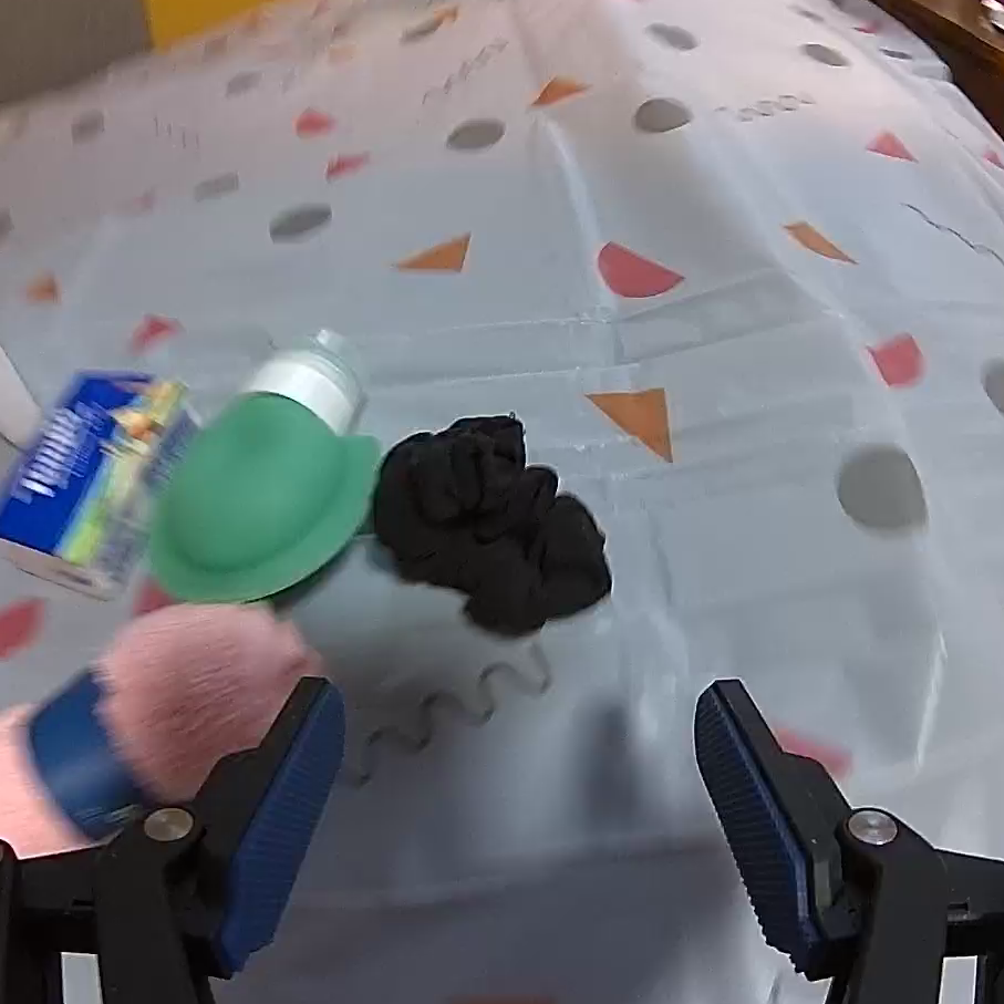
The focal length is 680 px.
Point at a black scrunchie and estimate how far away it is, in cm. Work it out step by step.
Position in the image: (469, 518)
Endpoints: (422, 432), (546, 620)
Size in the image = sqrt((546 - 422)**2 + (620 - 432)**2) = 225 px
Real size ~ 5.7 cm
Distance from the camera = focal length * real size / size in the image = 680 * 5.7 / 225 = 17.2 cm
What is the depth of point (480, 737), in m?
0.164
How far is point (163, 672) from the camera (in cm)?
14.1
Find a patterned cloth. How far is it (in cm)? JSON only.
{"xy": [907, 458], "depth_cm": 18.6}
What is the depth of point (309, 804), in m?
0.094
